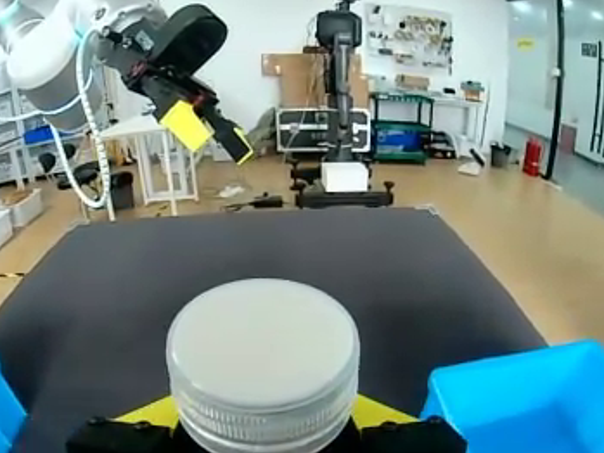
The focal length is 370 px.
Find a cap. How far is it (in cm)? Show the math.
Position in the image: (263, 353)
Edges: (168, 373), (357, 373)
Span in pixels = 357 - 168 = 189 px
Physical span ~ 3.9 cm
Depth = focal length * physical span / span in pixels = 370 * 3.9 / 189 = 7.6 cm
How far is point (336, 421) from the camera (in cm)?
7.2
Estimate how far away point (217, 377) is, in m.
0.068
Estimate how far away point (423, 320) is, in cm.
37.2
